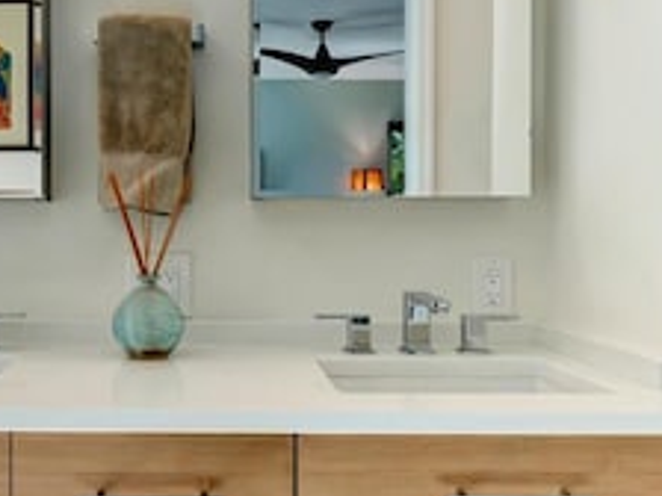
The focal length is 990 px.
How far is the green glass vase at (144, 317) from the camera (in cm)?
170.1
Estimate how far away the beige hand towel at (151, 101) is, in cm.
186.8
